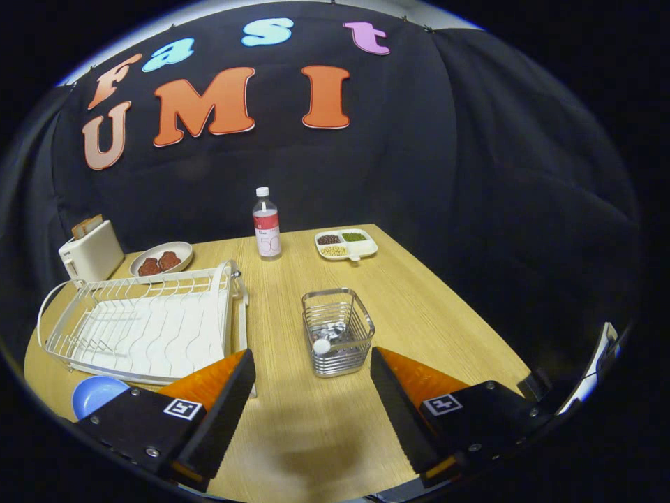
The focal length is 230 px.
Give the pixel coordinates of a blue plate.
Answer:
(96, 395)

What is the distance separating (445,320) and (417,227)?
0.621 metres

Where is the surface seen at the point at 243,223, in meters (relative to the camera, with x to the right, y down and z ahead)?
(-0.311, -0.114, 0.732)

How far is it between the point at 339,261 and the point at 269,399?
0.383 m

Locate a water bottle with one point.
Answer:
(266, 225)

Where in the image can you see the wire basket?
(338, 332)

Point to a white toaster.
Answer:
(90,253)

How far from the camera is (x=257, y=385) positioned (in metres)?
0.230

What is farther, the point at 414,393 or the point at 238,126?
the point at 238,126

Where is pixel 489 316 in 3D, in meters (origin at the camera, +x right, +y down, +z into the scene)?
(0.604, 0.273, 0.696)

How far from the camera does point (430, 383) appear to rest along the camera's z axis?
0.087 metres

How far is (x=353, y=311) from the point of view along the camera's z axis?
12.03 inches

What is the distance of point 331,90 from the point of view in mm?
561

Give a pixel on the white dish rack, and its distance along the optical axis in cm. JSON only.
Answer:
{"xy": [146, 323], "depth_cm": 30.0}

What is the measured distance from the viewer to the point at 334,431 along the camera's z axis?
0.174m

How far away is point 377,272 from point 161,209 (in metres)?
0.741

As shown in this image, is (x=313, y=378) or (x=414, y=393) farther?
(x=313, y=378)

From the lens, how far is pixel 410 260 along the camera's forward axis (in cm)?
54.0

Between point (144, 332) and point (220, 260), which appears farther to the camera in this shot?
point (220, 260)

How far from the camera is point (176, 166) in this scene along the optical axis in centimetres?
56.4

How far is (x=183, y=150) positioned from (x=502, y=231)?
1079mm

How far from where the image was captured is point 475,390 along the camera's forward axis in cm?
6.6
